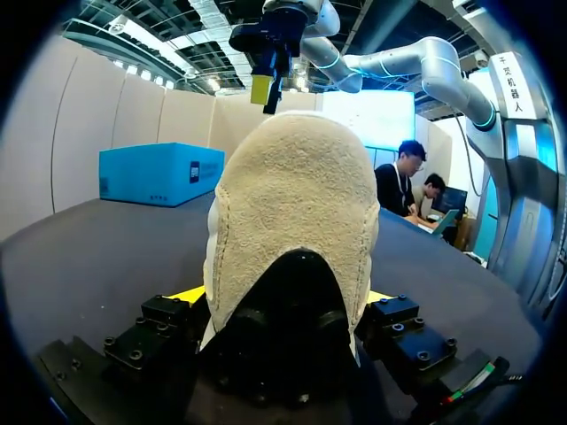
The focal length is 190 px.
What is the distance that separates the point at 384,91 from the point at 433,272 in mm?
1962

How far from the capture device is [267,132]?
0.055m

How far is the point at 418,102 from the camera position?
2.225 metres

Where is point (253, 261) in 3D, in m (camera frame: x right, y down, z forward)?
(-0.009, 0.014, 0.056)

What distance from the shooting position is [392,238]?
0.325 metres

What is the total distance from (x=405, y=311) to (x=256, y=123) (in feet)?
8.448

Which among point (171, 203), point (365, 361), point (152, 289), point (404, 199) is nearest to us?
point (365, 361)

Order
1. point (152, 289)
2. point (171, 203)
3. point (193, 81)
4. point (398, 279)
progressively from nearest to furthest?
1. point (152, 289)
2. point (398, 279)
3. point (171, 203)
4. point (193, 81)

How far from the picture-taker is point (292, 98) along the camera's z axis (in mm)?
2065

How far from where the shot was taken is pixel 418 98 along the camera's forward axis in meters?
2.165

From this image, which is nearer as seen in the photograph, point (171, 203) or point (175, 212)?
point (175, 212)

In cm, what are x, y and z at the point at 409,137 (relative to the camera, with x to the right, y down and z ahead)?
(116.6, -72.0, 130.3)

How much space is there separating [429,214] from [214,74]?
5918 millimetres

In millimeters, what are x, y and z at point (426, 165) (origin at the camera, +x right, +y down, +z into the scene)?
(1907, -680, 1855)

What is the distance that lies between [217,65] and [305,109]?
12.319 ft

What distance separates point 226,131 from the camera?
2.410 m

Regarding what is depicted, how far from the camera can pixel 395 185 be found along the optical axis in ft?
3.950

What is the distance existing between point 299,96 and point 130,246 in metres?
2.480

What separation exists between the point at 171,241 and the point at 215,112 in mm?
2844

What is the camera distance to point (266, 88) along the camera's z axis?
18.3 centimetres

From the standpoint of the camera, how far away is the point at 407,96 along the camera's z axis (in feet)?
4.015

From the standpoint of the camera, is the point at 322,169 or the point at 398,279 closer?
the point at 322,169

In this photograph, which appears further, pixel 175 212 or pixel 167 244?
pixel 175 212
